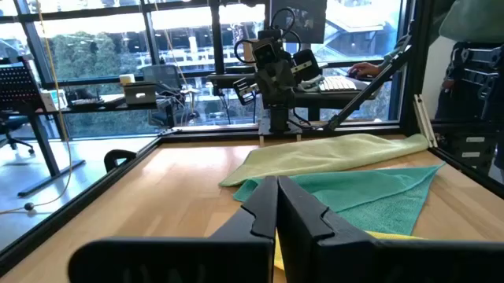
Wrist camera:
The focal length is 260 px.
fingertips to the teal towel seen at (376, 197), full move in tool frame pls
right by 19.4 cm / down by 17.4 cm / forward by 27.2 cm

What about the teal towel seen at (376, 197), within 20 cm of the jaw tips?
no

